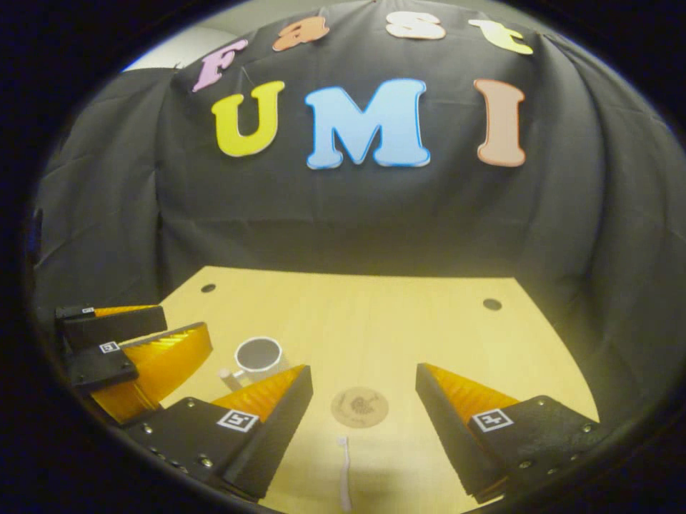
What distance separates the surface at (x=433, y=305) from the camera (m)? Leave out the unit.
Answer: 0.504
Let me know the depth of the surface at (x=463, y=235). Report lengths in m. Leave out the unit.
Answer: 0.594
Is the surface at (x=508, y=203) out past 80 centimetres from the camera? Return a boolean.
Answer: False
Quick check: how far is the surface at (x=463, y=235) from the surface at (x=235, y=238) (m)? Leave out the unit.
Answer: 0.744
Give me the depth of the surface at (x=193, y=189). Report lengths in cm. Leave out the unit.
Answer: 67.0
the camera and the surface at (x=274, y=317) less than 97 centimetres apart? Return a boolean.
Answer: True
